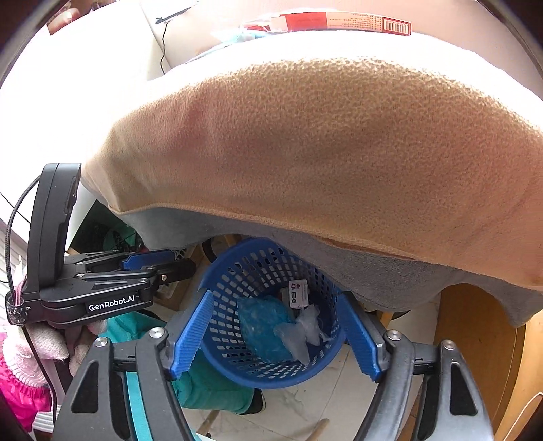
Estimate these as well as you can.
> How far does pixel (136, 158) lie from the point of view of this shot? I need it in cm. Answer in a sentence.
From where the picture was taken, pixel (136, 158) is about 15.5cm away.
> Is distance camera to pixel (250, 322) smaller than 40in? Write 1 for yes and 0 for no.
1
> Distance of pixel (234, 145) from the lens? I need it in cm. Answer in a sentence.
Pixel (234, 145) lies at roughly 11.1cm from the camera.
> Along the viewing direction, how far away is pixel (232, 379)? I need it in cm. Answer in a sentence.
The distance between the lens and pixel (232, 379) is 24.5cm.
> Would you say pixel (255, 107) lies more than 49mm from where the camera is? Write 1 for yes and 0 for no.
1
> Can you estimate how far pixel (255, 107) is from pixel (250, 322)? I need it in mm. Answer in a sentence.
The segment joining pixel (250, 322) and pixel (255, 107) has a length of 405mm.
